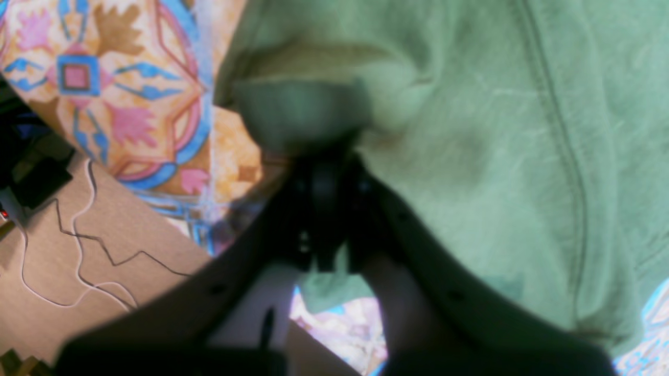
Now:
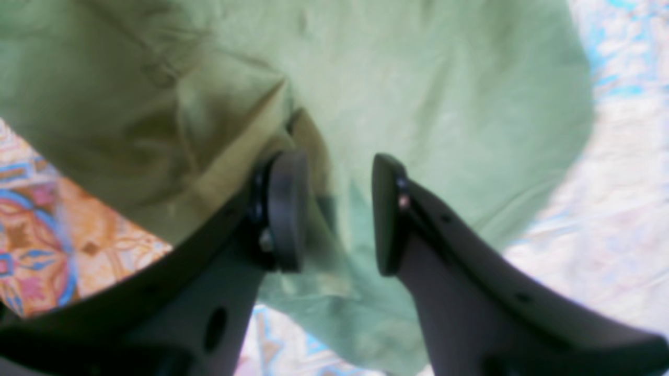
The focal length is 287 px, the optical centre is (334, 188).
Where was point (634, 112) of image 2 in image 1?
out of view
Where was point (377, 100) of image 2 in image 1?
out of view
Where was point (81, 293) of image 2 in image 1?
[212, 152]
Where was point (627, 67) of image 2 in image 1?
out of view
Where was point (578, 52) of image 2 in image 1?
out of view
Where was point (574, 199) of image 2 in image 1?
out of view
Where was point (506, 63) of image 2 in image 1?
out of view
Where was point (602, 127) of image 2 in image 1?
out of view
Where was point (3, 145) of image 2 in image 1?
out of view
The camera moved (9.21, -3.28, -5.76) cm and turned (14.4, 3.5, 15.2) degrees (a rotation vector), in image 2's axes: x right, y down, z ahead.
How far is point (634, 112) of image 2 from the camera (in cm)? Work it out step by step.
Match in image 1: out of view, so can't triangulate
Estimated depth ≈ 22.1 cm
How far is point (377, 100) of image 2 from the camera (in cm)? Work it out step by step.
Match in image 1: out of view, so can't triangulate
Estimated depth ≈ 17.8 cm
